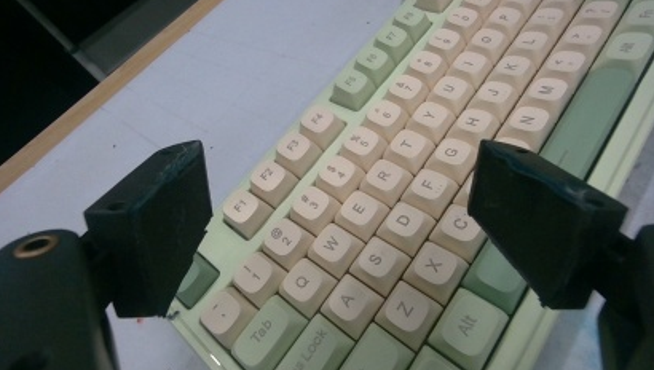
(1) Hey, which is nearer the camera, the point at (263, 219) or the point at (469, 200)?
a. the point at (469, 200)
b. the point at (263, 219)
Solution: a.
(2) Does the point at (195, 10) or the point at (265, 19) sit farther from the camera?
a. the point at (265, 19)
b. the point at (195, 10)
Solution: b.
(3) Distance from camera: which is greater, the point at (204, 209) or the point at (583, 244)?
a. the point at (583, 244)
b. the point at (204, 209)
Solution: b.
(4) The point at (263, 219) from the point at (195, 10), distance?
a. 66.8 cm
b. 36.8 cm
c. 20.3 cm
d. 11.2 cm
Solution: b.
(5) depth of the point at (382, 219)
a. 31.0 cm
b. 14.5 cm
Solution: b.
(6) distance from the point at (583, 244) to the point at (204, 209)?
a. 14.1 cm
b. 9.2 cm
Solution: b.
